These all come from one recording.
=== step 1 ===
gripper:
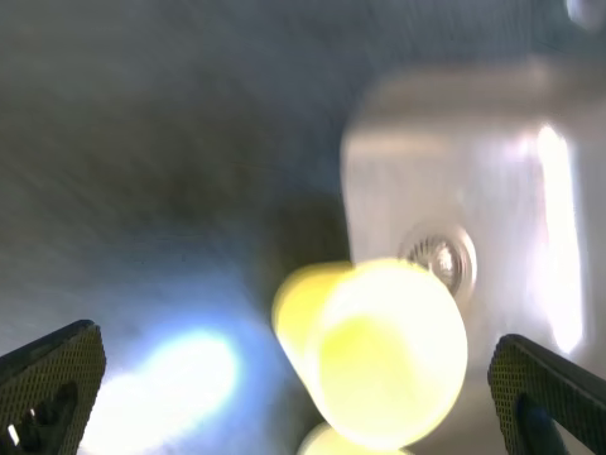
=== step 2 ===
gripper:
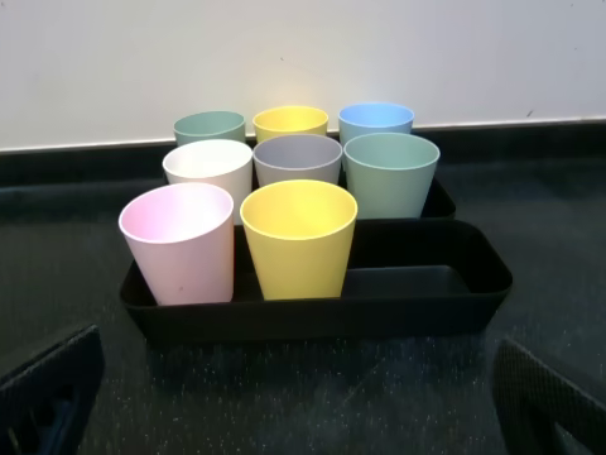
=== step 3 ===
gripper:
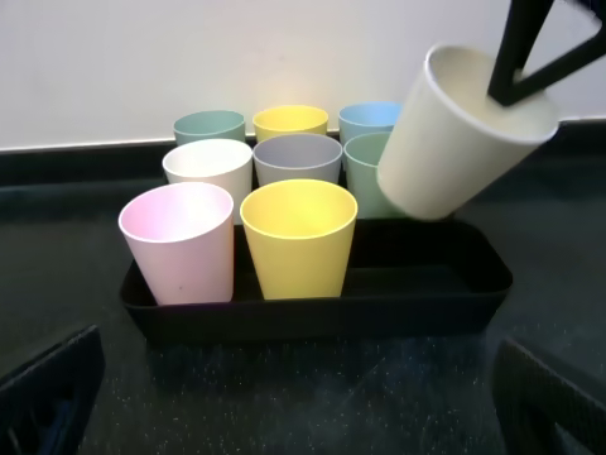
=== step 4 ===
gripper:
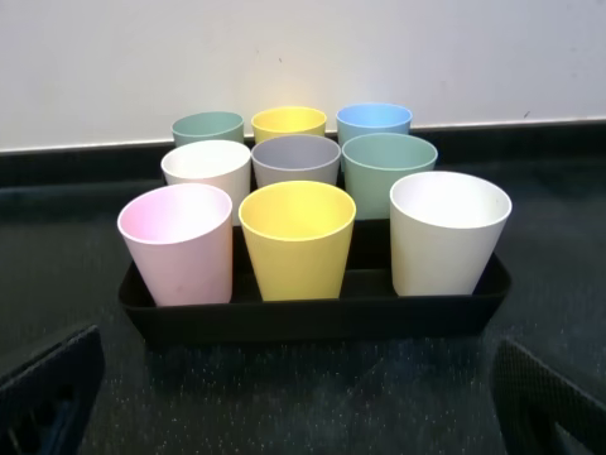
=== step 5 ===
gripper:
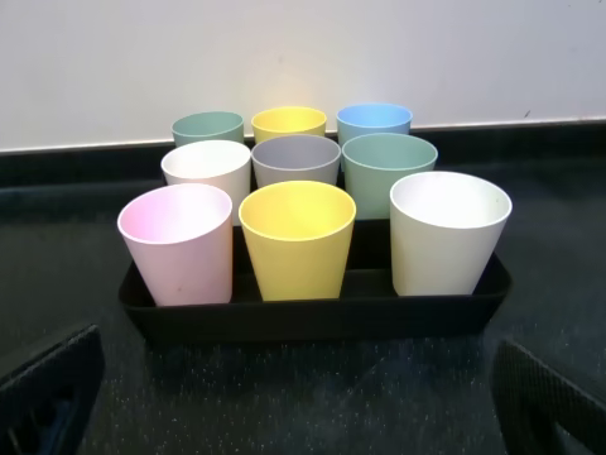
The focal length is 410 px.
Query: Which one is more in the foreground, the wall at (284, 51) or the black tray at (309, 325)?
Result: The black tray.
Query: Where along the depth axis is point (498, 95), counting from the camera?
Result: 49.6 cm.
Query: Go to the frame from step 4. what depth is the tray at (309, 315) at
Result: 27.3 cm.
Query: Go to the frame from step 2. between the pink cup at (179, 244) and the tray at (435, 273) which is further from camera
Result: The tray.
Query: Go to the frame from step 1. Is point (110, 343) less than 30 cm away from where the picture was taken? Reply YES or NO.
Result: YES.
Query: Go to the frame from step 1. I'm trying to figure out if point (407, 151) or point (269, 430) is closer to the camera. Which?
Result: Point (269, 430).
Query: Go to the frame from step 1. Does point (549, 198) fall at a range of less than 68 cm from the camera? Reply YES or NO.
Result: YES.
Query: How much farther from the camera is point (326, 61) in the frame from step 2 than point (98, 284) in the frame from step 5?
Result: 11.6 cm.
